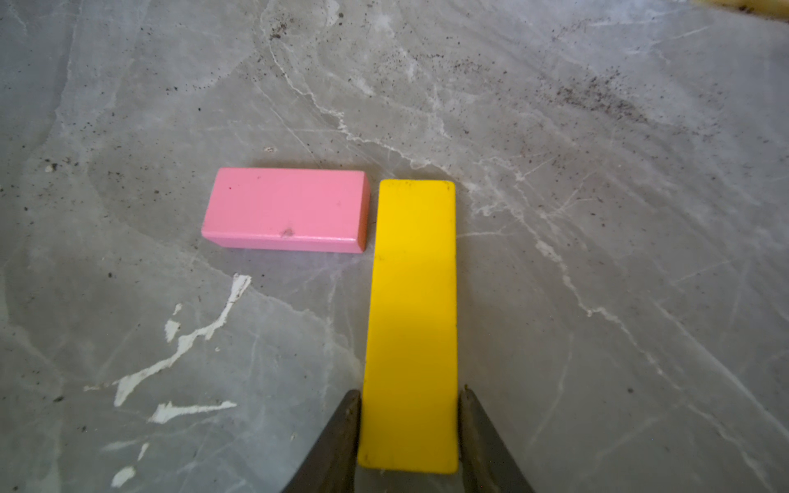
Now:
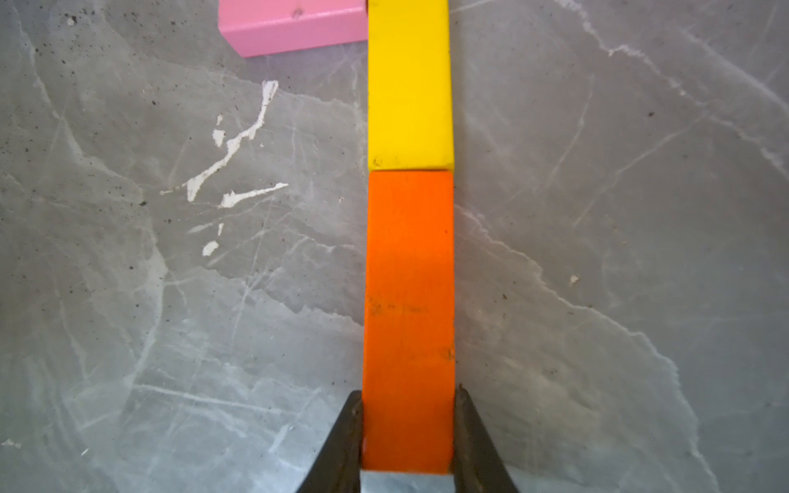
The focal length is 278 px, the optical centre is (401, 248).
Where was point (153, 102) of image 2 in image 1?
[109, 274]
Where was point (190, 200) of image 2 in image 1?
[117, 405]
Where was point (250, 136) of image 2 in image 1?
[207, 335]
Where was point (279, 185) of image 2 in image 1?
[225, 404]
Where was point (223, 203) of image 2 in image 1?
[155, 417]
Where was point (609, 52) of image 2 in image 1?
[588, 312]
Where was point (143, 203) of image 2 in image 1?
[59, 399]
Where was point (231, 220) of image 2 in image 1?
[159, 441]
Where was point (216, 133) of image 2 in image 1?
[169, 325]
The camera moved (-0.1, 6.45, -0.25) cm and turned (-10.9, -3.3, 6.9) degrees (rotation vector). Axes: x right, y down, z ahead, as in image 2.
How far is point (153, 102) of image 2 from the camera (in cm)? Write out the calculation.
Same point in image 1: (109, 274)
Lens distortion: small, but non-square pixels can throw off triangulation
Estimated depth ≈ 12.8 cm
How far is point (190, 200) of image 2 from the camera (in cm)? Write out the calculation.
Same point in image 1: (117, 405)
Lens distortion: small, but non-square pixels can throw off triangulation
Estimated depth ≈ 12.0 cm
